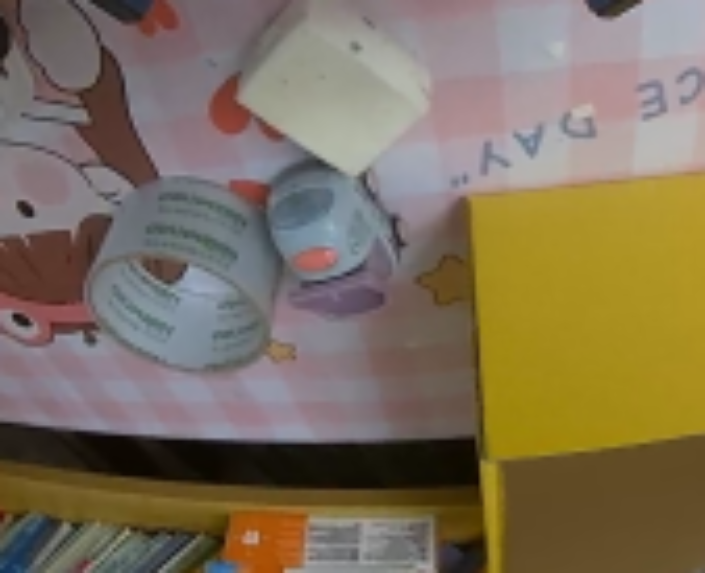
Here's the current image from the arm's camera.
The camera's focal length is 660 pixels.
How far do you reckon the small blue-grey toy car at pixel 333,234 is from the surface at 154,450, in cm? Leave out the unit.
47.6
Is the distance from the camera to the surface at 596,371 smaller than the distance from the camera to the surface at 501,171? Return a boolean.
true
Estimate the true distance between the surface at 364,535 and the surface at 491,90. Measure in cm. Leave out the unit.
31.3
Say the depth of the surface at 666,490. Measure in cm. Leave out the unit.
36.3
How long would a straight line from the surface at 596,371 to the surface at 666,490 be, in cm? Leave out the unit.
22.4
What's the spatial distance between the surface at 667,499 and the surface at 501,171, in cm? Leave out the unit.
24.5
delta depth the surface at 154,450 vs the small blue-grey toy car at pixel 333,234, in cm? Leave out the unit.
39.5
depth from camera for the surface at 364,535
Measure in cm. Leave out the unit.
42.6
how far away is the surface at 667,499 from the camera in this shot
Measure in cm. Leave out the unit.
35.9
